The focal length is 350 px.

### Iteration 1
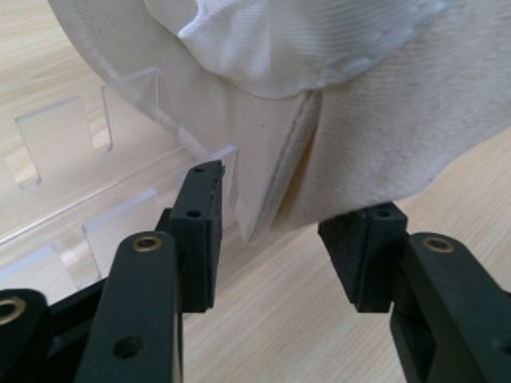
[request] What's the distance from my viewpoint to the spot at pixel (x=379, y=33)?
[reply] About 7.3 centimetres.

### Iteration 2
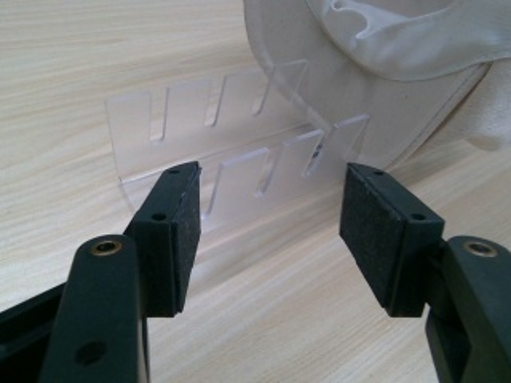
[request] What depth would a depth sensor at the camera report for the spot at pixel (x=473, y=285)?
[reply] About 6.3 centimetres.
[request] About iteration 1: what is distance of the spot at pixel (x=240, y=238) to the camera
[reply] About 19.8 centimetres.
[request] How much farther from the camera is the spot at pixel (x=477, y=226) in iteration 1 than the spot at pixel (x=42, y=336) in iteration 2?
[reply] 16.1 centimetres.
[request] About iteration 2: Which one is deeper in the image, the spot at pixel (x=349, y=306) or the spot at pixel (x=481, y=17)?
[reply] The spot at pixel (x=349, y=306).
